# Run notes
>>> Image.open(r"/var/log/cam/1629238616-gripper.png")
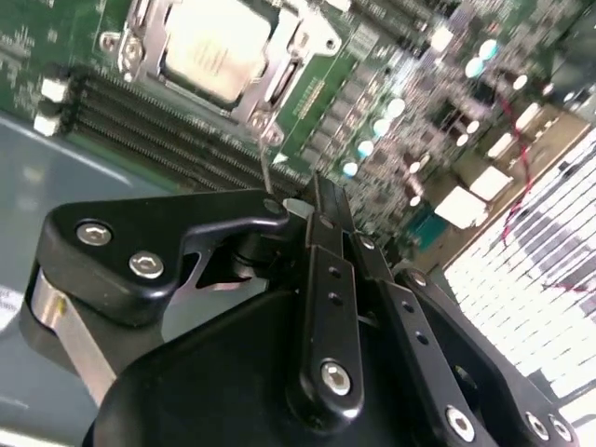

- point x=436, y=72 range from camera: 19 centimetres
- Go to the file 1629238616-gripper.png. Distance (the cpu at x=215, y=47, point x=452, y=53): 12 centimetres
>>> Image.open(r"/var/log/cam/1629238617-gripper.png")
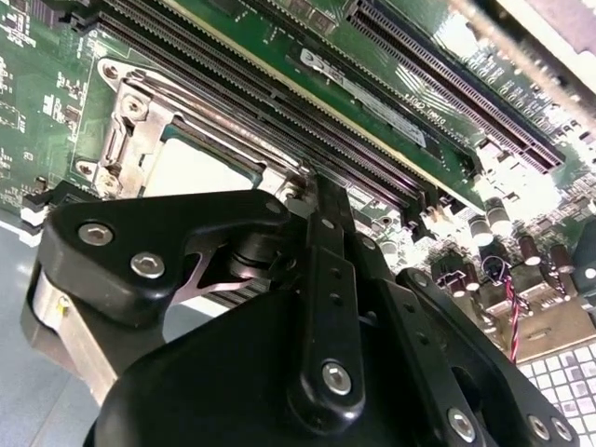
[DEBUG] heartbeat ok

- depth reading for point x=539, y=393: 9 centimetres
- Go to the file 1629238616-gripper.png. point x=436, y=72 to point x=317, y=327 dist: 16 centimetres
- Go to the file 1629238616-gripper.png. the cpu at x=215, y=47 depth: 17 centimetres
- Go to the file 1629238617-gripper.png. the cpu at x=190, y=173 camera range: 15 centimetres
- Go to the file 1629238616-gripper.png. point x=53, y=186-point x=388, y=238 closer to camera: Point x=53, y=186
